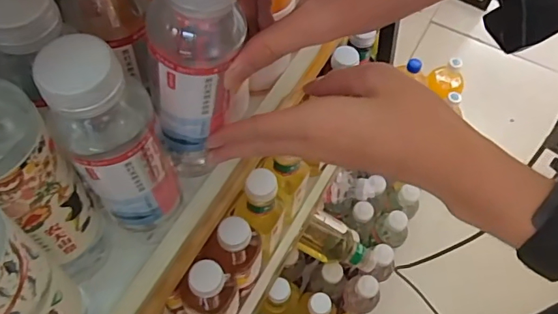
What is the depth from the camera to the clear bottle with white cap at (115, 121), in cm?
28.8
